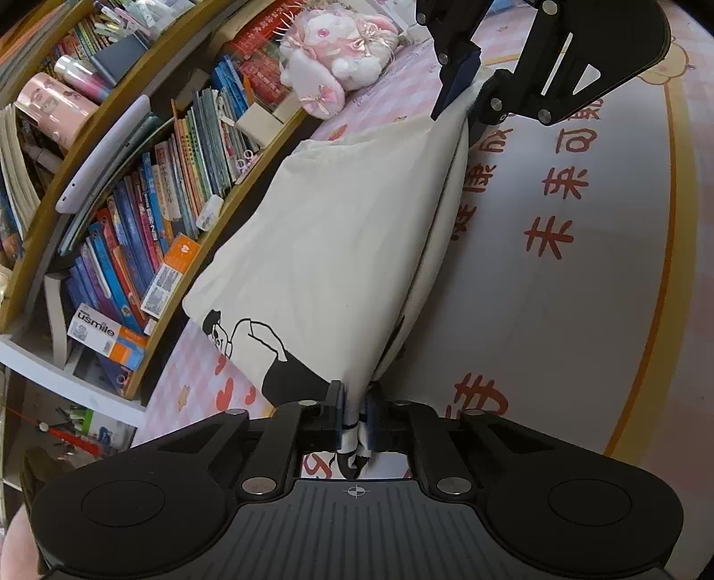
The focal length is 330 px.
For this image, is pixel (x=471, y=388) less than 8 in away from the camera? Yes
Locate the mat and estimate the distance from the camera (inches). (x=579, y=312), 4.3 in
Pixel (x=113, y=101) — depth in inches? Maybe 12.7 in.
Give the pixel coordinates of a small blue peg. I don't see the small blue peg anywhere in the frame.
